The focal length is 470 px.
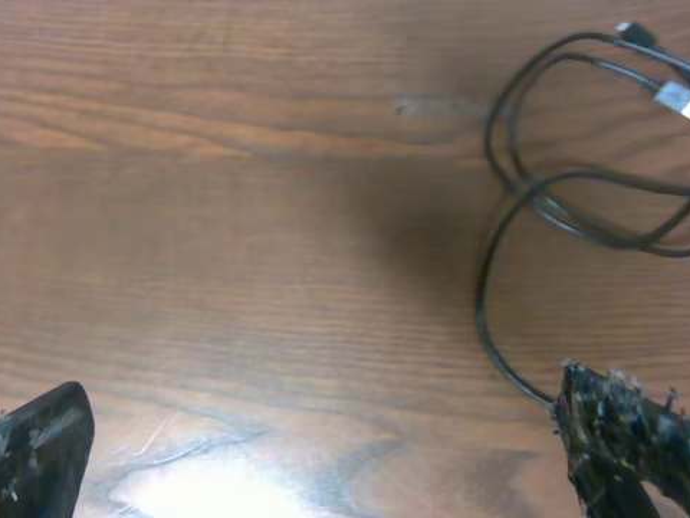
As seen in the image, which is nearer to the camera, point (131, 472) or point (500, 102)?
point (131, 472)

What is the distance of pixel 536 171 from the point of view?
327mm

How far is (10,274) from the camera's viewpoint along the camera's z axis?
0.987 feet

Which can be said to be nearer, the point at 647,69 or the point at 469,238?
the point at 469,238

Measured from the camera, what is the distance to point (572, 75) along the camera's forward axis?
1.130ft

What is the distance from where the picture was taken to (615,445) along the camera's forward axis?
0.081 metres

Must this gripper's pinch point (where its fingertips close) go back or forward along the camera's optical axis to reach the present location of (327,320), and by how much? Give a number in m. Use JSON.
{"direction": "forward", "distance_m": 0.206}

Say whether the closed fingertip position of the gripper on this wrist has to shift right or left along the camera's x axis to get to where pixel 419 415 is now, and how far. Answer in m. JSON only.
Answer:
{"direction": "right", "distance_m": 0.052}

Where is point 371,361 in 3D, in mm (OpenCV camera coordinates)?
(16, 64, 295)

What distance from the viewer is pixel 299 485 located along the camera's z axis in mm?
277

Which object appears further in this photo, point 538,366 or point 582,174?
point 582,174

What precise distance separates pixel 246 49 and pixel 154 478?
30.2cm

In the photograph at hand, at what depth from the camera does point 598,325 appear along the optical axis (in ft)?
0.997

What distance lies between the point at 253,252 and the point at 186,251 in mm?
46

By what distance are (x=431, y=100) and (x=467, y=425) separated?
8.66 inches

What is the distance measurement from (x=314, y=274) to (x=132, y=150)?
0.159 m

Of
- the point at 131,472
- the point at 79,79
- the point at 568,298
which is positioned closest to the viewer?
the point at 131,472

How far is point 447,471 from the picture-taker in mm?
282

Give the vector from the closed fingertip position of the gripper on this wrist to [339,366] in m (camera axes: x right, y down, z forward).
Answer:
(0.004, 0.033, 0.199)

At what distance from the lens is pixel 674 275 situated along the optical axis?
313mm

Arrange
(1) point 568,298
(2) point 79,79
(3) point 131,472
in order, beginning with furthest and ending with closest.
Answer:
1. (2) point 79,79
2. (1) point 568,298
3. (3) point 131,472

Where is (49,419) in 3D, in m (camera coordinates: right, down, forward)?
(-0.052, 0.028, 0.077)

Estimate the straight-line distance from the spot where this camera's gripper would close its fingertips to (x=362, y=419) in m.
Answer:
0.203

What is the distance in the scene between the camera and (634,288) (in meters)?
0.310

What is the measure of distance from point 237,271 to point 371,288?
8.9 cm

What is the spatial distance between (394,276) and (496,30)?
0.664 feet

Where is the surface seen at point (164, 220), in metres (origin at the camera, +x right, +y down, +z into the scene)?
(-0.124, -0.026, 0.312)
